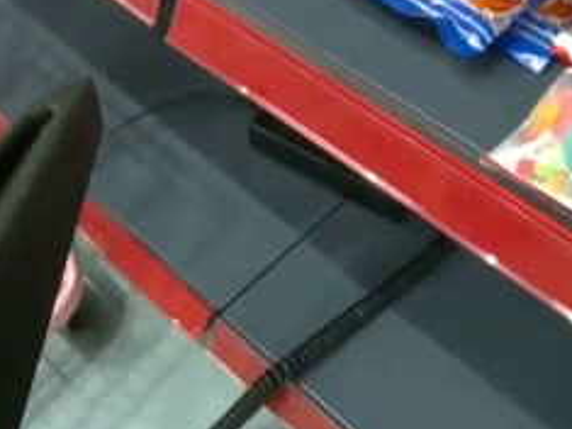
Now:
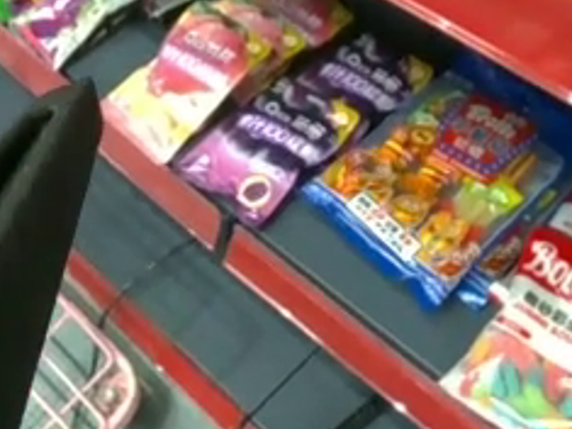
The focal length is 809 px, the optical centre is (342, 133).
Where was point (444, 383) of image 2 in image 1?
[494, 159]
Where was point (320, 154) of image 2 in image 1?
out of view
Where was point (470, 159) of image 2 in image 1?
out of view
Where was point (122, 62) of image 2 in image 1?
out of view
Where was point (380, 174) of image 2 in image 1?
out of view
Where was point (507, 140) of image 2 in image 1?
out of view
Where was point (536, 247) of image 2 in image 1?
out of view
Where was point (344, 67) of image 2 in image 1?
out of view
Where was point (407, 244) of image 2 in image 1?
out of view
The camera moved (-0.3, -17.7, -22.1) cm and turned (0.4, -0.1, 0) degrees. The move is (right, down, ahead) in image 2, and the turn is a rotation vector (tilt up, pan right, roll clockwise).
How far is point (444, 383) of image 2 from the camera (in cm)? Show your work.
In image 1: (494, 159)
Lens distortion: small
With the camera's turn undone = (494, 159) rotated by (-0.4, 0.1, 0) degrees = (496, 165)
Disparity in y = 165 - 383 = -218 px
Pixels from centre = 165 - 133 = 32 px
Depth = (focal length · move down - pixels from centre · move ahead) / disparity = (809 · (-17.7) - 32 · (-22.1)) / (-218) = (-14319.3 - (-707.2)) / (-218) = -13612.1 / (-218) = 62.4 cm
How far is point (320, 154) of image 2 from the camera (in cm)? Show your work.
In image 1: out of view, so can't triangulate
Estimated depth ≈ 75.6 cm
